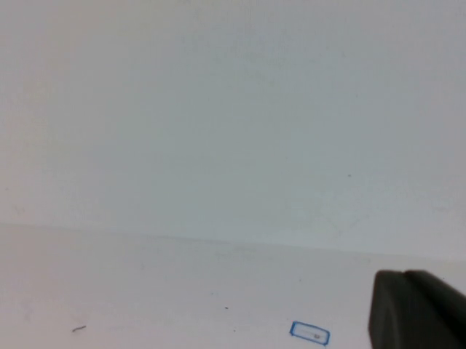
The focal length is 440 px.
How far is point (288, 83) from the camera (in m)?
0.490
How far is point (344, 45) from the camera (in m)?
0.470
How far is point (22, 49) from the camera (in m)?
0.484
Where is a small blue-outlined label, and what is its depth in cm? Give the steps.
Position in the image: (309, 332)
Edge pixels: (291, 326), (329, 338)
Apparent span = sqrt((329 - 291)**2 + (338 - 326)**2) = 40 px
True span ~ 3.7 cm
Distance = focal length * true span / apparent span = 440 * 3.7 / 40 = 40.7 cm
